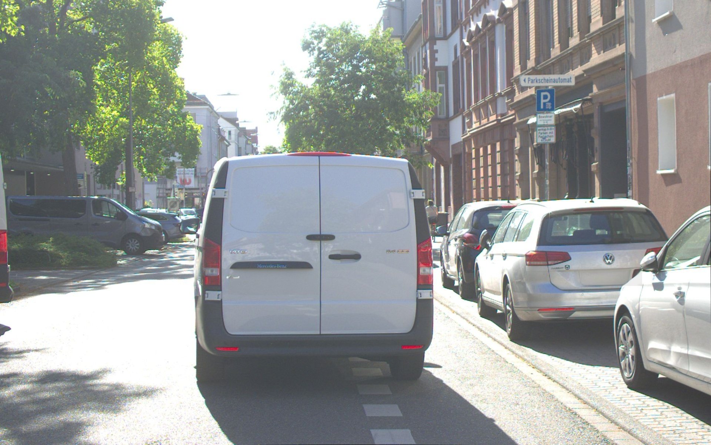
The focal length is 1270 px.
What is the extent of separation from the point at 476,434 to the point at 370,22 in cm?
3831

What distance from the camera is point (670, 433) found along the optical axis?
8284mm

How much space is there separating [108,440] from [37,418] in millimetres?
1089

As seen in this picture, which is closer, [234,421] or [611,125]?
[234,421]

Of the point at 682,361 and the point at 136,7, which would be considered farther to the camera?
the point at 136,7

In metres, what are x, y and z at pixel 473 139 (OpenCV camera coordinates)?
(4.94, -3.20, 52.04)

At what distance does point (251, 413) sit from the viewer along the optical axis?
29.9 feet

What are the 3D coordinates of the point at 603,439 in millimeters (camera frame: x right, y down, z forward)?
(1637, 1439, 8301)

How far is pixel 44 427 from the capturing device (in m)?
8.54

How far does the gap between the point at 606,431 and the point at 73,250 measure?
25587mm

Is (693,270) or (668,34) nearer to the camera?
(693,270)

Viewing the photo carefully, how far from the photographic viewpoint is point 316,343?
31.0 feet

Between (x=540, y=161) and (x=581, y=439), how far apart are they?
30.5 m

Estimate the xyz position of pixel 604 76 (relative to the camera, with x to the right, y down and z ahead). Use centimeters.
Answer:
(567, -316, 2858)

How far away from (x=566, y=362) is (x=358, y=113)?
34354 mm

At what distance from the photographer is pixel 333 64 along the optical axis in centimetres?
4393

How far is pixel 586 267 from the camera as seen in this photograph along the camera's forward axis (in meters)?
12.6

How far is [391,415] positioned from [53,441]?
7.84 ft

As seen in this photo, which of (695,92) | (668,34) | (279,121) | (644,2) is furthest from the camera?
(279,121)

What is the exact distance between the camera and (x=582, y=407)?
9584 millimetres

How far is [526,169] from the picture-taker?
41.0 metres

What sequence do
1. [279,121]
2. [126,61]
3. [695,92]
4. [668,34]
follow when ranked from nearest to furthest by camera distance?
[695,92] < [668,34] < [279,121] < [126,61]

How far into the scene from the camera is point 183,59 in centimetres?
4991
